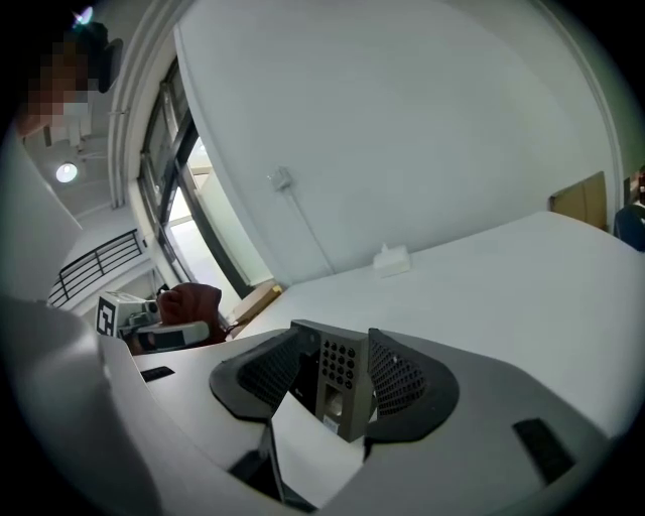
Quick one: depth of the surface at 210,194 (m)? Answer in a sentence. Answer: Seen from the camera, the surface at 210,194 lies at a depth of 1.338 m.
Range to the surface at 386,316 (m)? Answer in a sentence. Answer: The camera is separated from the surface at 386,316 by 0.306 m.
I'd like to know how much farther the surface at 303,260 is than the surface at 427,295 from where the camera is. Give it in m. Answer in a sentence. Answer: The additional distance from the camera to the surface at 303,260, beyond the surface at 427,295, is 0.489 m.
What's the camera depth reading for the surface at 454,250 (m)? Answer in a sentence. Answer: The estimated depth of the surface at 454,250 from the camera is 0.374 m.
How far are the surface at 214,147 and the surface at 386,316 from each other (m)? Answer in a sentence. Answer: The distance separating the surface at 214,147 and the surface at 386,316 is roughly 1.187 m.
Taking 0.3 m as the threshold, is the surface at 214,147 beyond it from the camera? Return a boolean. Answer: True
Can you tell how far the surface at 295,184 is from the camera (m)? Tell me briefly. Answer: The surface at 295,184 is at a depth of 0.635 m.
